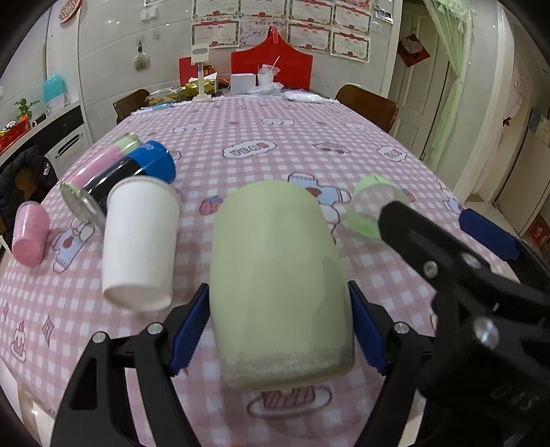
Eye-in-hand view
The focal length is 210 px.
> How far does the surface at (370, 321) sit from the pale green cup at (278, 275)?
4.4 cm.
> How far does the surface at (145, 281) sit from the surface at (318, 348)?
10.3 cm.
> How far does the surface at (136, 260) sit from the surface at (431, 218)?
33.8 cm.
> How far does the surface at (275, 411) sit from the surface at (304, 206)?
13.0 cm.
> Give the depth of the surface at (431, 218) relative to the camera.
24.3 cm.
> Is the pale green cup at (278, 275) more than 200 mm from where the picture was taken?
No.
